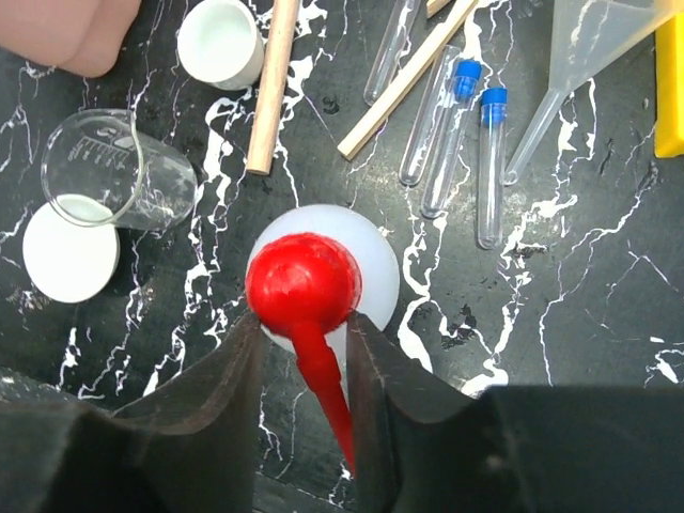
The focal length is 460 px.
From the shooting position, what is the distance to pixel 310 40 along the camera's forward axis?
27.4 cm

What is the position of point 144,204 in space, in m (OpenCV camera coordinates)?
(-0.103, -0.027, 0.234)

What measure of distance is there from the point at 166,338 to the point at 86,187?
4.06 inches

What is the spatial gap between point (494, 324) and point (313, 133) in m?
0.149

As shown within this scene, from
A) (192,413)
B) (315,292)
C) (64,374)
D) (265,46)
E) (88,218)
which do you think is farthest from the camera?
(64,374)

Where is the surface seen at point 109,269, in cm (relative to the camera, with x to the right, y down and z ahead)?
(-14.0, 0.8, 26.9)

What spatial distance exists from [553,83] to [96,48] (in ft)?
0.844

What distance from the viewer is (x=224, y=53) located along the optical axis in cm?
25.3

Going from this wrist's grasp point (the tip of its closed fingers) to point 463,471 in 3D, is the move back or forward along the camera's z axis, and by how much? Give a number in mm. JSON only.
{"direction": "back", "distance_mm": 106}

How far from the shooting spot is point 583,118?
252 millimetres

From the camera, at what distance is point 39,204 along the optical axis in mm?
302

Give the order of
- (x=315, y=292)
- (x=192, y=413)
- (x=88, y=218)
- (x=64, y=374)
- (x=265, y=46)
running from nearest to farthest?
(x=192, y=413)
(x=315, y=292)
(x=88, y=218)
(x=265, y=46)
(x=64, y=374)

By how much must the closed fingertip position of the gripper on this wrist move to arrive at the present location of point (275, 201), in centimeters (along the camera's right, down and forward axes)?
(-2.3, -5.2, 12.8)

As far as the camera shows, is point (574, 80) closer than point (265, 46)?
Yes

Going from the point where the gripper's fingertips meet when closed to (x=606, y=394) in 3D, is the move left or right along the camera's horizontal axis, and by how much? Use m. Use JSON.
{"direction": "right", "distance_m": 0.037}

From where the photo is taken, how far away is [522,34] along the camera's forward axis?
0.842 ft

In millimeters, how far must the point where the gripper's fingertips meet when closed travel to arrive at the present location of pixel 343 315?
20

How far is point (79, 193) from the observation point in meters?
0.243

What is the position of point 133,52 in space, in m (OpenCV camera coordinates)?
(-0.135, -0.132, 0.291)

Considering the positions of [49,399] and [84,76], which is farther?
[49,399]

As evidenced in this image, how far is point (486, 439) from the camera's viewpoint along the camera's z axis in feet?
0.121

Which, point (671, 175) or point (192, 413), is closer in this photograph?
point (192, 413)

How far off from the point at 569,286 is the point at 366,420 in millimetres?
204

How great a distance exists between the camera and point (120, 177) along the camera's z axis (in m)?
0.282

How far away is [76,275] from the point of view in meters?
0.276

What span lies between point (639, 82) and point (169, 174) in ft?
0.833

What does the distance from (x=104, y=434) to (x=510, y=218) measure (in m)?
0.251
